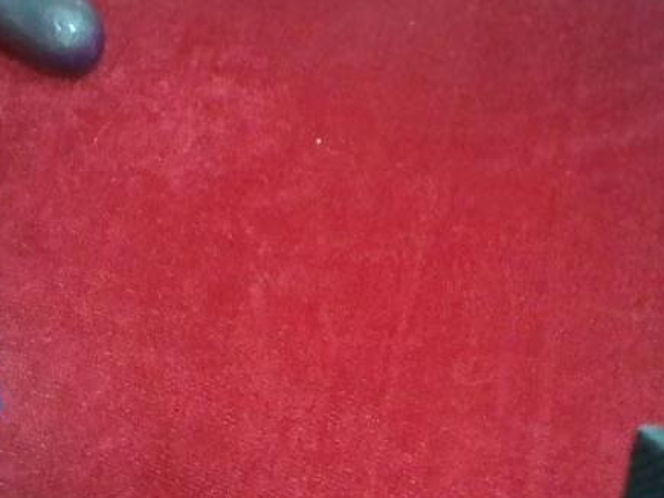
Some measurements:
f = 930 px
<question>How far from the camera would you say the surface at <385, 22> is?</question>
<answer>Roughly 0.54 meters.</answer>
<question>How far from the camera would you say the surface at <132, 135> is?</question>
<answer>Roughly 0.49 meters.</answer>
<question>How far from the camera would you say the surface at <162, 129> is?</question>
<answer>Roughly 0.49 meters.</answer>
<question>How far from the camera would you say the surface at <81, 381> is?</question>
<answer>Roughly 0.40 meters.</answer>
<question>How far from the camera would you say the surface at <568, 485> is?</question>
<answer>Roughly 0.37 meters.</answer>
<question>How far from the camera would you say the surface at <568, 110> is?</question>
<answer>Roughly 0.49 meters.</answer>
